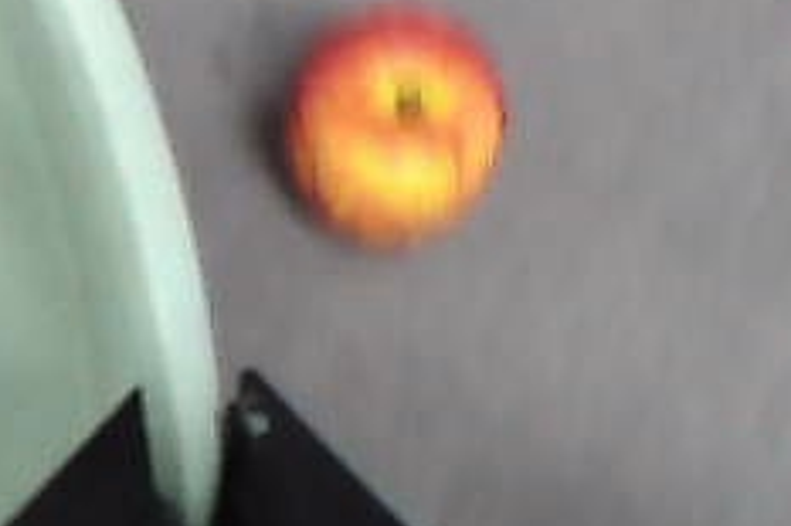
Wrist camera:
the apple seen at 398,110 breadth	0.07 m.
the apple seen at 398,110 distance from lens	0.48 m.
